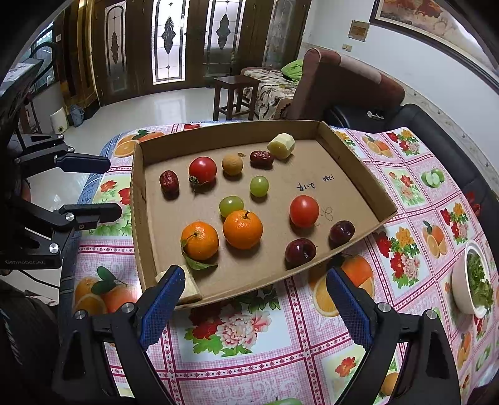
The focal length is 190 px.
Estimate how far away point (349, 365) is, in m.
0.13
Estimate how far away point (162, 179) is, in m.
0.20
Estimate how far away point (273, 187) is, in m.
0.23
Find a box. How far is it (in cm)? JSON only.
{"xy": [323, 169], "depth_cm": 27.4}
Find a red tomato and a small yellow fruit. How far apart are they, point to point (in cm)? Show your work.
Red tomato: pixel (304, 208), depth ~ 19.1 cm
Small yellow fruit: pixel (231, 163), depth ~ 22.1 cm
Difference in the image plane ~ 9.5 cm
Depth difference = 22.1 - 19.1 = 3.0 cm
Straight-line distance = sqrt(difference in the image plane**2 + depth difference**2) = sqrt(9.5**2 + 3.0**2) = 10.0 cm
